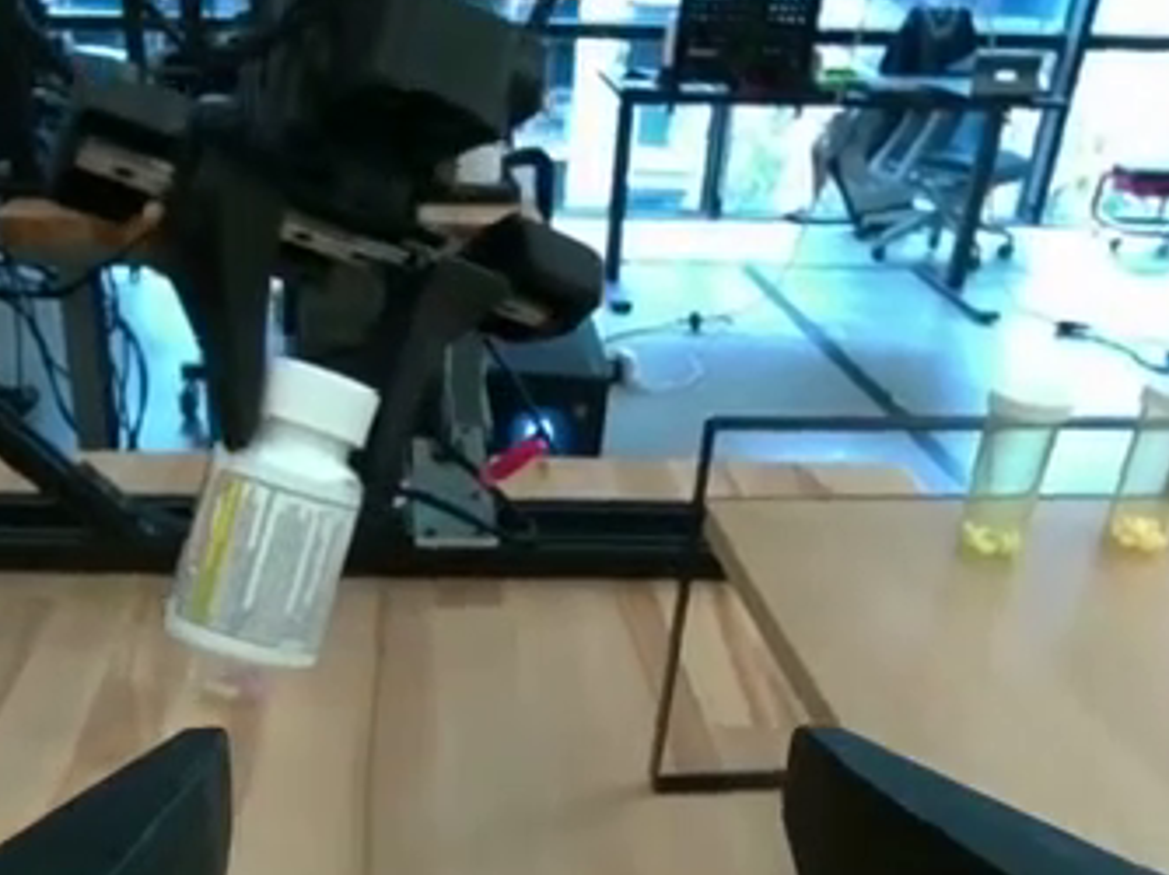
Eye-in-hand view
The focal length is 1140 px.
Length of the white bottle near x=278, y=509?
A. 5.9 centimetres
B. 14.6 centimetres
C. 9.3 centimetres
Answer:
C. 9.3 centimetres
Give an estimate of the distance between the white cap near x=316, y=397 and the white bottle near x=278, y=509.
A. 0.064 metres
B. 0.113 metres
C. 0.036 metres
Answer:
C. 0.036 metres
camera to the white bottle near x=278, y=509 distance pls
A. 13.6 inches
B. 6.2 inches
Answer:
A. 13.6 inches
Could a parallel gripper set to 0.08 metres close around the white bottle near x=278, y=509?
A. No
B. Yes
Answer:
B. Yes
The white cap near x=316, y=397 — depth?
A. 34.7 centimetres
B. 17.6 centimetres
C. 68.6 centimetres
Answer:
A. 34.7 centimetres
